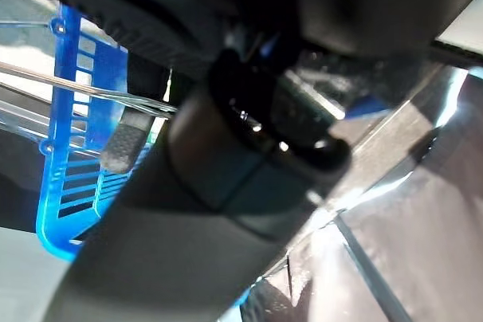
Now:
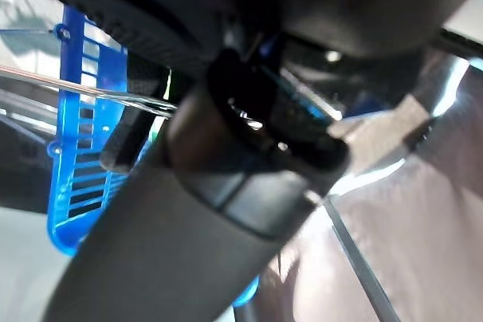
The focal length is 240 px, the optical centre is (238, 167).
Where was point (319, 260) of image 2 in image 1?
[332, 280]
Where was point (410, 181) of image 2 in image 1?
[419, 193]
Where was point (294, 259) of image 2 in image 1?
[306, 281]
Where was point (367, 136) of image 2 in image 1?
[374, 148]
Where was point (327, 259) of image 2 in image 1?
[340, 279]
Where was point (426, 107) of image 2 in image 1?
[429, 118]
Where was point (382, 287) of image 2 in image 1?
[403, 305]
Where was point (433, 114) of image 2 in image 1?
[437, 124]
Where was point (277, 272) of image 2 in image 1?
[288, 295]
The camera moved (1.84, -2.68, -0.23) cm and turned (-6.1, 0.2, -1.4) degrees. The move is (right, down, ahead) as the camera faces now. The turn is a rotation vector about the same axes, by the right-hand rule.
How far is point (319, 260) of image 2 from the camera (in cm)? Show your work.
Match in image 1: (332, 280)
Lens distortion: small
Corrected for the turn = (332, 280) rotated by (6.1, -0.2, 1.4) degrees = (325, 252)
Disparity in y = 252 - 260 = -8 px, too small to triangulate
Estimated depth ≈ 79.2 cm
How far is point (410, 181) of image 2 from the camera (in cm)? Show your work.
Match in image 1: (419, 193)
Lens distortion: small
Corrected for the turn = (419, 193) rotated by (6.1, -0.2, 1.4) degrees = (416, 172)
Disparity in y = 172 - 181 = -9 px, too small to triangulate
Estimated depth ≈ 67.0 cm
